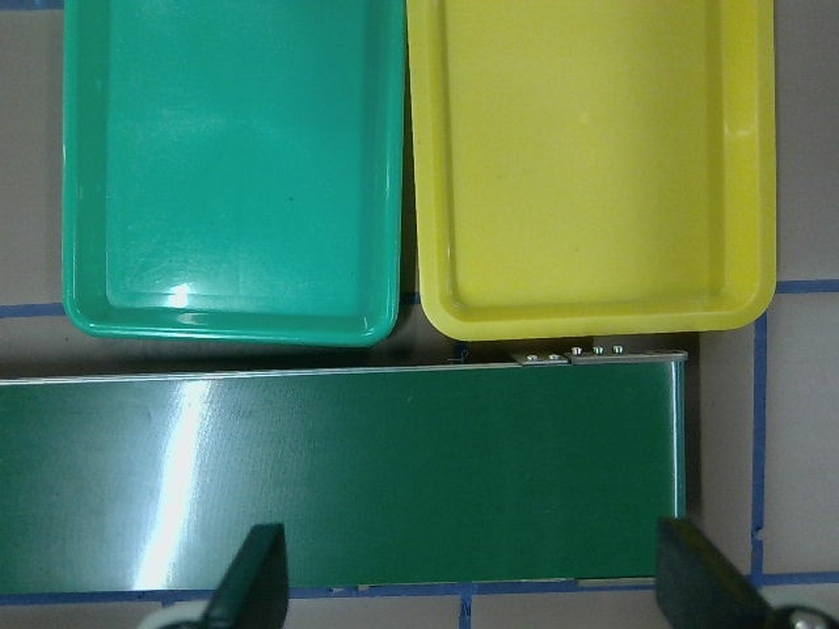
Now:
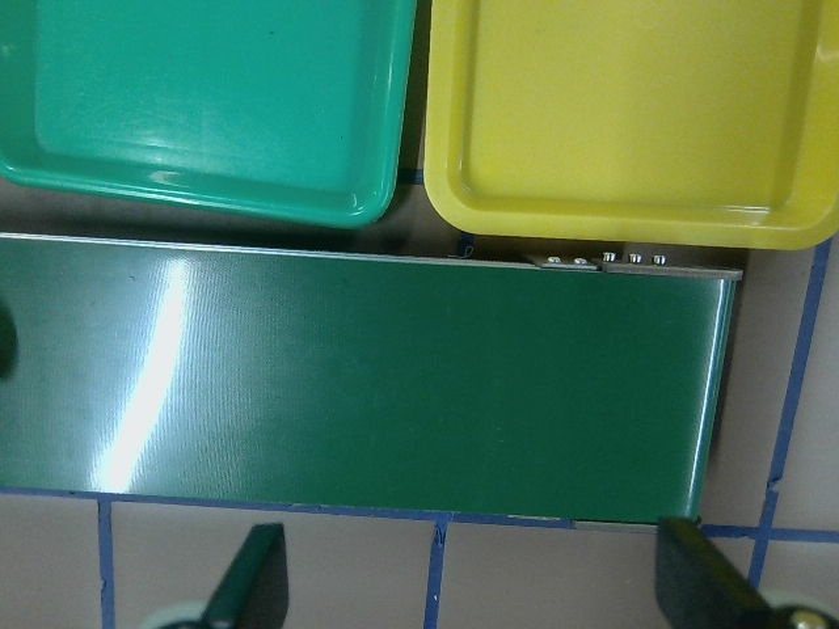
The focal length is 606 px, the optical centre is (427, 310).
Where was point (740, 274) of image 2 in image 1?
[685, 355]
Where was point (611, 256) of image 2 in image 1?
[578, 350]
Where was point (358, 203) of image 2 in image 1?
[369, 325]
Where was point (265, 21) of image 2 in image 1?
[285, 190]
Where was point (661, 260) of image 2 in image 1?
[619, 349]
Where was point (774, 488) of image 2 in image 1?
[758, 536]
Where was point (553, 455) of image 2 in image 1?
[552, 523]
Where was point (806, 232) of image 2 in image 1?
[740, 313]
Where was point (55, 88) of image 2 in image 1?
[121, 257]
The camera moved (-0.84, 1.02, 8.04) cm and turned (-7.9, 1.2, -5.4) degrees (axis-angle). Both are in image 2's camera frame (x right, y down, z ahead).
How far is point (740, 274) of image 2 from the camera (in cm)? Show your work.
In image 1: (685, 355)
Lens distortion: small
Without the rotation = (685, 355) rotated by (7.9, -1.2, 5.4) degrees = (668, 295)
Parallax in x = 668 - 740 = -72 px
Pixels from centre = 668 - 427 = 241 px
Depth = (focal length * move right - pixels from centre * move ahead) / parallax = (606 * (-0.84) - 241 * 8.04) / (-72) = (-509.04 - 1937.64) / (-72) = -2446.68 / (-72) = 34.0 cm
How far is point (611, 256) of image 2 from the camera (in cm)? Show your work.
In image 1: (578, 350)
Lens distortion: small
Without the rotation = (578, 350) rotated by (7.9, -1.2, 5.4) degrees = (564, 280)
Parallax in x = 564 - 611 = -47 px
Pixels from centre = 564 - 427 = 137 px
Depth = (focal length * move right - pixels from centre * move ahead) / parallax = (606 * (-0.84) - 137 * 8.04) / (-47) = (-509.04 - 1101.48) / (-47) = -1610.52 / (-47) = 34.3 cm
